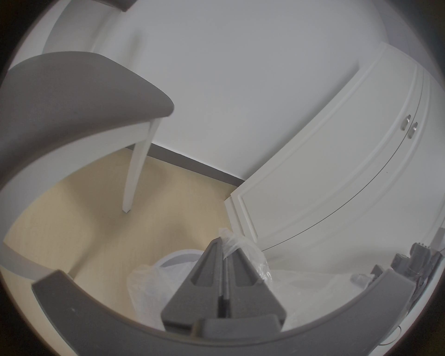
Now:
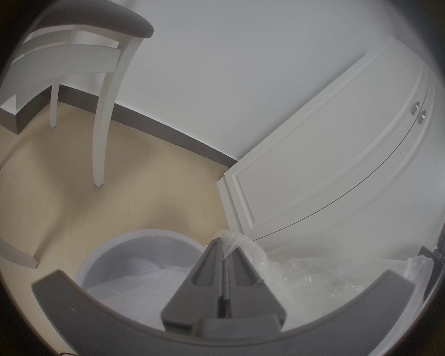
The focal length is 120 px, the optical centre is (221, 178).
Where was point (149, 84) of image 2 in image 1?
[164, 120]
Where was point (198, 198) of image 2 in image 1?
[210, 217]
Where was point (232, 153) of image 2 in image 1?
[239, 174]
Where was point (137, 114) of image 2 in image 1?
[154, 145]
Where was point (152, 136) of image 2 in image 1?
[167, 163]
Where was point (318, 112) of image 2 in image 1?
[312, 138]
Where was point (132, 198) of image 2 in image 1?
[157, 221]
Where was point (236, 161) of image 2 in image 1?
[242, 181]
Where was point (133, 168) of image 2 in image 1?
[155, 194]
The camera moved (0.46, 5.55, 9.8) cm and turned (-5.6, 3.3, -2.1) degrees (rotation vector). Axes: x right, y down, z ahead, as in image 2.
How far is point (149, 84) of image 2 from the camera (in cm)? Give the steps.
Match in image 1: (164, 120)
Lens distortion: too large to triangulate
Depth ~ 38.7 cm
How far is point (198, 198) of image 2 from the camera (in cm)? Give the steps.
Match in image 1: (210, 217)
Lens distortion: small
With the camera's turn undone = (210, 217) rotated by (5.6, -3.3, 2.1) degrees = (202, 204)
Parallax in y = 204 - 198 = 6 px, too small to triangulate
Depth ~ 57.9 cm
